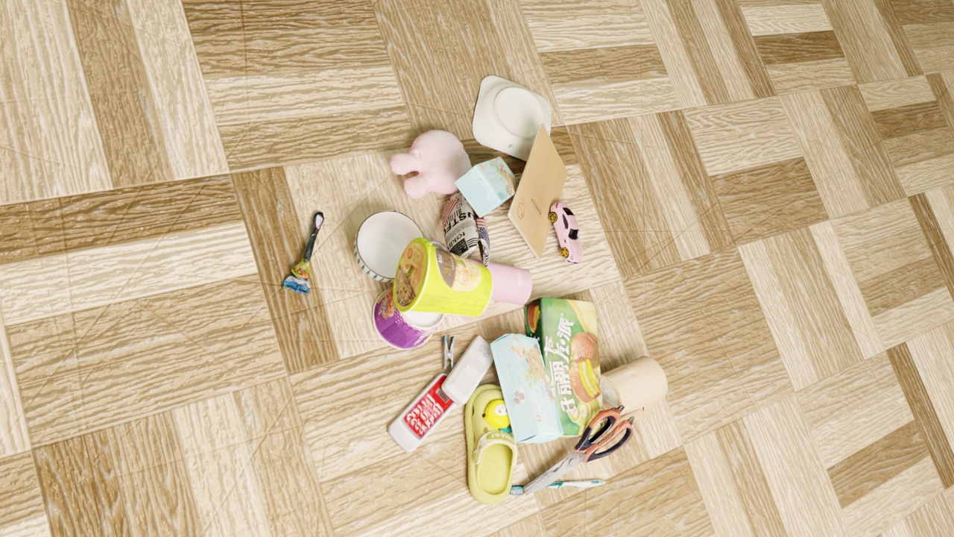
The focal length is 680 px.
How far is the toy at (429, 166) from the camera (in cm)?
120.4
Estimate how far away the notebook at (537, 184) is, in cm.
126.3
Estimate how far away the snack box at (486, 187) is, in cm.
119.3
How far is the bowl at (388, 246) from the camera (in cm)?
111.9
